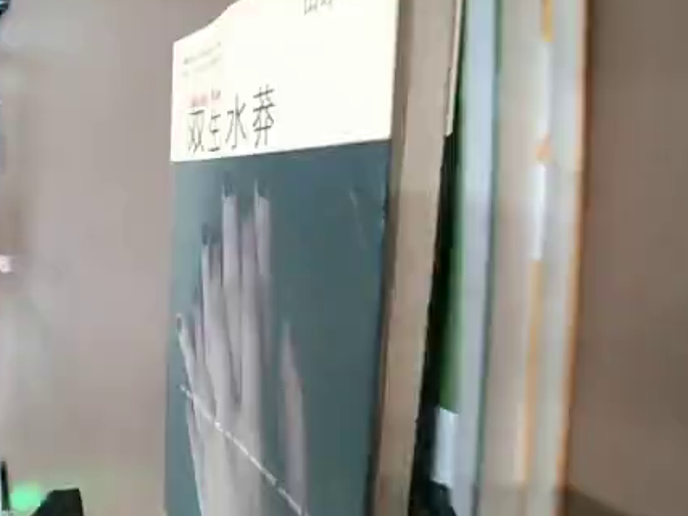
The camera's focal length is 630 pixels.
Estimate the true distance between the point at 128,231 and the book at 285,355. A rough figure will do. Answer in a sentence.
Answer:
The distance is about 15 inches.
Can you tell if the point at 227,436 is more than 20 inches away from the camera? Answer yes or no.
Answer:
No
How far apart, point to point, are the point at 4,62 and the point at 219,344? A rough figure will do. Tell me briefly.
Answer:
Around 57 inches, point to point.
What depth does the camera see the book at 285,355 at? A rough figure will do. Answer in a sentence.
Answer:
The book at 285,355 sits about 7 inches away.
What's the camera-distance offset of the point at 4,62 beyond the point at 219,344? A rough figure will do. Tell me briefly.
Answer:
Just about 45 inches.
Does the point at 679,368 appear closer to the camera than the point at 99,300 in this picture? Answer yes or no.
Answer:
Yes
